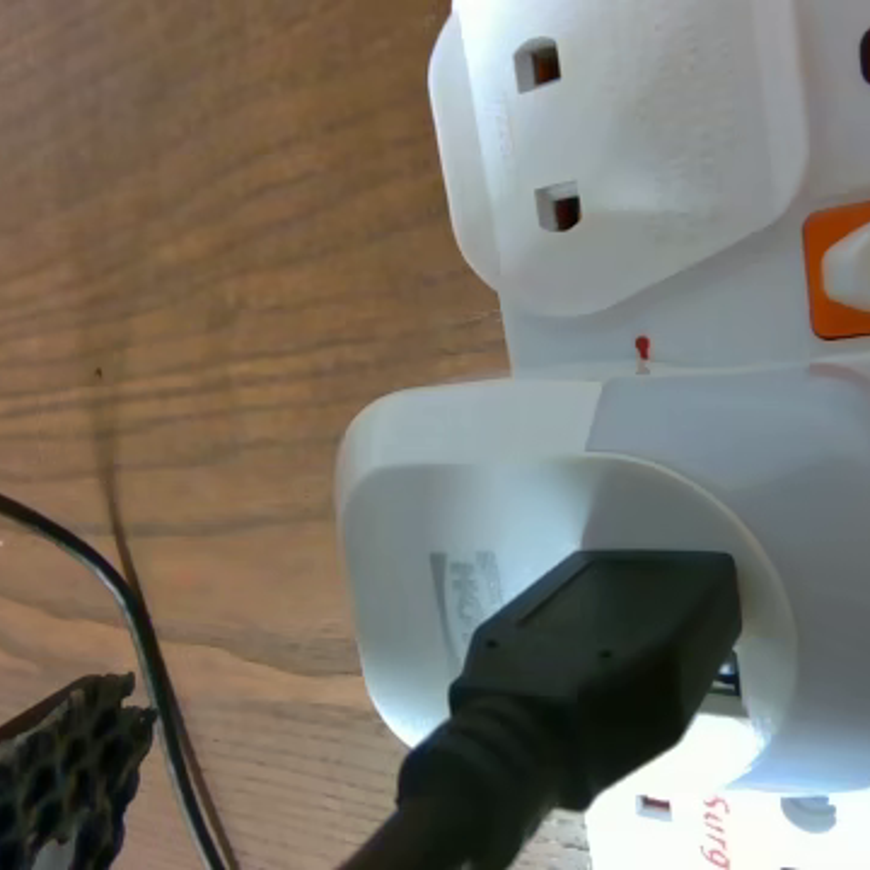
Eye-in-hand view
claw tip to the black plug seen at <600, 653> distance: 1.8 in.
